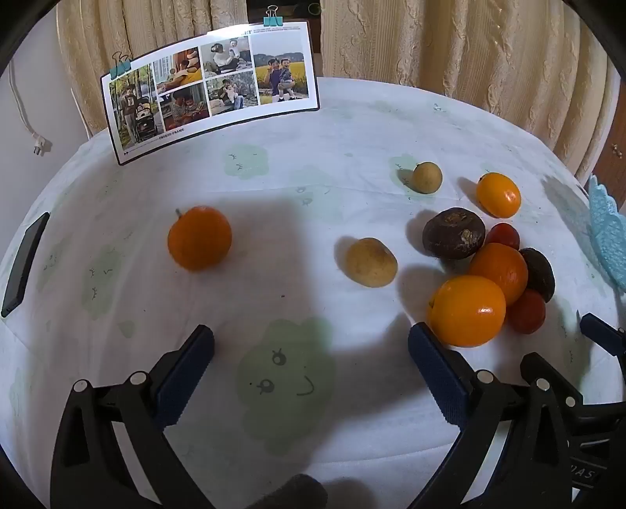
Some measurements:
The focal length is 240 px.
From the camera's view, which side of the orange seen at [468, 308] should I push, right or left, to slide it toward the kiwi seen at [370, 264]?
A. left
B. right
B

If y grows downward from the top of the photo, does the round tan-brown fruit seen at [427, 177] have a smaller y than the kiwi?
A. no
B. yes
B

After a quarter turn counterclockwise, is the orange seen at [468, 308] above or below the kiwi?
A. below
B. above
B

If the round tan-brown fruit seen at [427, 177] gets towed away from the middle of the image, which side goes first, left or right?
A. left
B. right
B

